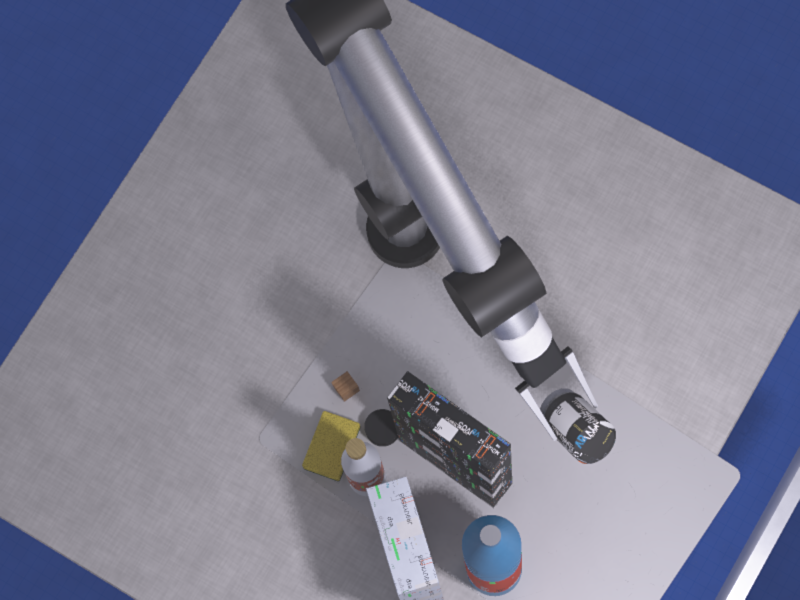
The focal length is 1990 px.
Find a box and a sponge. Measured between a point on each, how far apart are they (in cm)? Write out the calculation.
Box: pixel (404, 541), depth: about 295.4 cm
Sponge: pixel (330, 445), depth: about 319.9 cm
Gap in the image plane: about 17.2 cm
Depth gap = 319.9 - 295.4 = 24.5 cm
Total distance = sqrt(gap in the image plane^2 + depth gap^2) = sqrt(17.2^2 + 24.5^2) = 29.9 cm
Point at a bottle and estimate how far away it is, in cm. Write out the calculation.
Position in the image: (492, 555)
Edges: (463, 555), (521, 555)
Apparent size = 521 - 463 = 58 px
Physical size: about 8.5 cm
Distance = focal length * physical size / apparent size = 1990 * 8.5 / 58 = 291.6 cm
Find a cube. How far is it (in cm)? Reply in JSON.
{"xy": [345, 386], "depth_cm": 321.7}
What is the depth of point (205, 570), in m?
3.181
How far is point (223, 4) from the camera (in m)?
4.193
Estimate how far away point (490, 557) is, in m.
2.887
